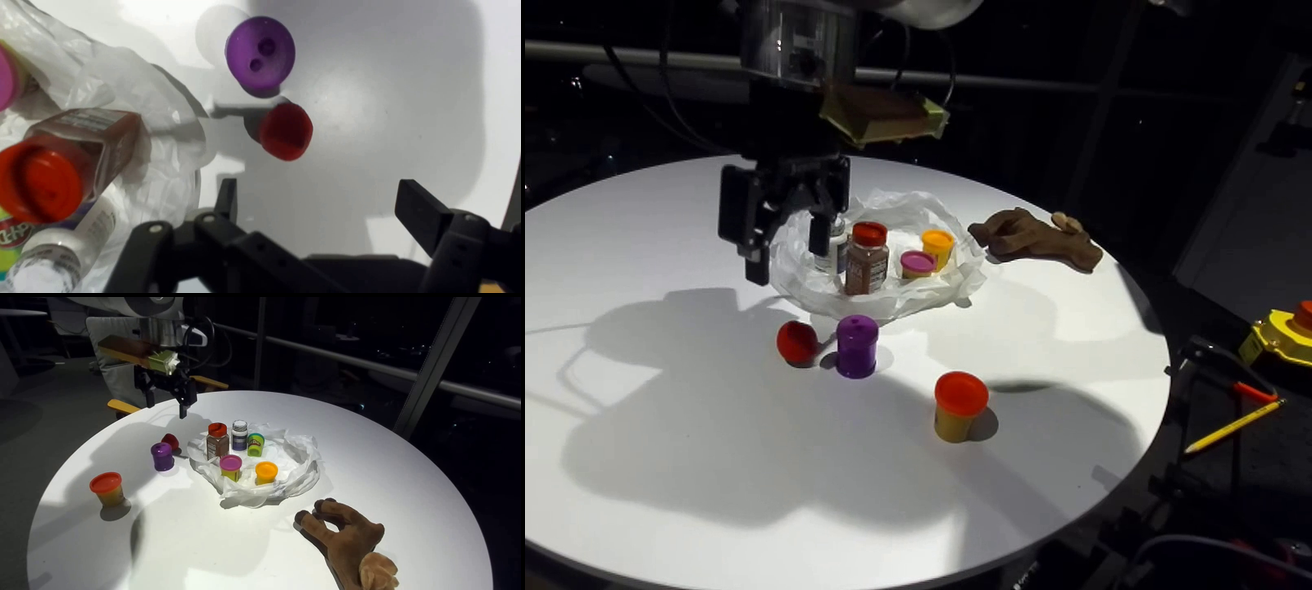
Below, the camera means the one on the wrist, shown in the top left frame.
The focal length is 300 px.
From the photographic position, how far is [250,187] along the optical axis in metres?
0.28

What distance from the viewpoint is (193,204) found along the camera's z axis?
0.862 ft

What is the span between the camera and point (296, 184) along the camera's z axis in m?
0.29

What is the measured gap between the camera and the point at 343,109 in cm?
26.9

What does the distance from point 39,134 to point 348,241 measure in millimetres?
284

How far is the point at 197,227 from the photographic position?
0.11 meters

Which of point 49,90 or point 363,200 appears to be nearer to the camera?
point 49,90

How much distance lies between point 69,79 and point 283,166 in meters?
0.18

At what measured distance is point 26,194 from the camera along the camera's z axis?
0.484 feet

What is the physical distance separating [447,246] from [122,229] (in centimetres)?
25.6

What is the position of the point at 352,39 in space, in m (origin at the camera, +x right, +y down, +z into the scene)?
(0.076, -0.091, 0.250)

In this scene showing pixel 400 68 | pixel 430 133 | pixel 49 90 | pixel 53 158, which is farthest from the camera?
pixel 430 133

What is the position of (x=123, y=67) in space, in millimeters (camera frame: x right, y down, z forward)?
(-91, -53, 196)

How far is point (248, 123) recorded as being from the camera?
26.3cm

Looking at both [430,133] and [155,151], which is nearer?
[155,151]

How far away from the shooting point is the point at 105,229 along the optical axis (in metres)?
0.24

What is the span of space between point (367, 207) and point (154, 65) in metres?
0.24

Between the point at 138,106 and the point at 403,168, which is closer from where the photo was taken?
the point at 138,106

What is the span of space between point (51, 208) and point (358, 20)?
24.9 centimetres

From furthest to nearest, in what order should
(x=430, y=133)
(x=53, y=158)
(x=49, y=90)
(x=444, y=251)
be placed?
(x=430, y=133) > (x=49, y=90) > (x=53, y=158) > (x=444, y=251)

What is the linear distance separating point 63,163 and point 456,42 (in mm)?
307

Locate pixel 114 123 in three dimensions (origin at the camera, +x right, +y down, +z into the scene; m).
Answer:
(-0.099, -0.016, 0.201)

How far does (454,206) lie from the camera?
1.047ft
